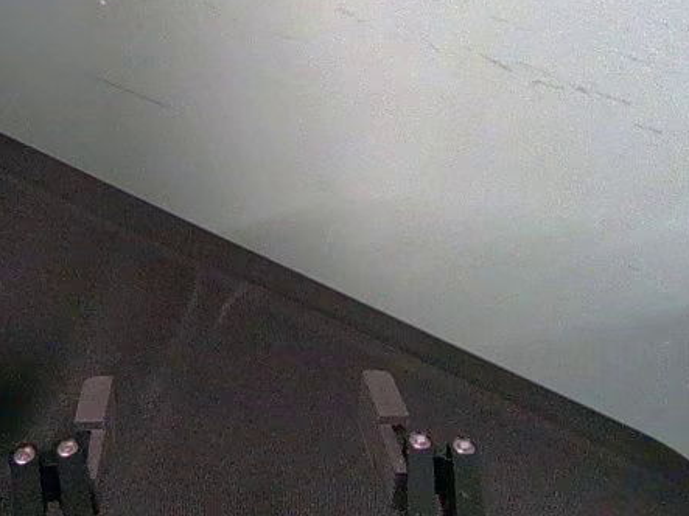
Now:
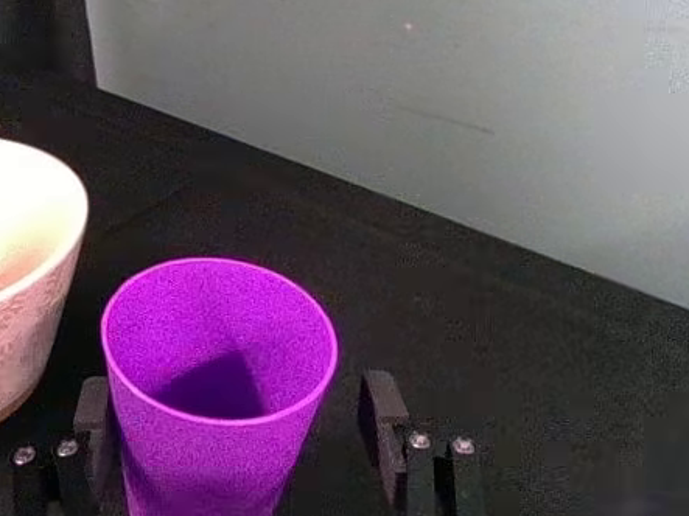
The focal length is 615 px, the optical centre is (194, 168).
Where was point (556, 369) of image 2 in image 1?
[134, 290]
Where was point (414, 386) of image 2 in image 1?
[13, 305]
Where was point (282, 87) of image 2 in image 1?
out of view
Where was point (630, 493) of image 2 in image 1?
[159, 375]
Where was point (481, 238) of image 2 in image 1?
[107, 189]
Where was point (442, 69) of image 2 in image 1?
[128, 45]
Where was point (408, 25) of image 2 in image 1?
[101, 1]
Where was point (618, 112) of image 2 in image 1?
[255, 99]
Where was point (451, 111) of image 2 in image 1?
[133, 84]
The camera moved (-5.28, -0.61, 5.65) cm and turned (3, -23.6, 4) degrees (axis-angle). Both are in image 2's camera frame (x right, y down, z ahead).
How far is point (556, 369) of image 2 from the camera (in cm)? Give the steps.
Match in image 1: (134, 290)
Lens distortion: small
Without the rotation = (134, 290) rotated by (-3, 23.6, -4) degrees = (406, 326)
Shift in x = 406 - 556 = -150 px
Pixels from centre = 406 - 194 = 212 px
Depth = (focal length * move right - pixels from centre * move ahead) / shift = (615 * (-5.28) - 212 * 5.65) / (-150) = (-3247.2 - 1197.8) / (-150) = -4445 / (-150) = 29.6 cm
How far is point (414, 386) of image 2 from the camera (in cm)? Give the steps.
Match in image 1: (13, 305)
Lens distortion: small
Without the rotation = (13, 305) rotated by (-3, 23.6, -4) degrees = (282, 338)
Shift in x = 282 - 414 = -132 px
Pixels from centre = 282 - 194 = 88 px
Depth = (focal length * move right - pixels from centre * move ahead) / shift = (615 * (-5.28) - 88 * 5.65) / (-132) = (-3247.2 - 497.2) / (-132) = -3744.4 / (-132) = 28.4 cm
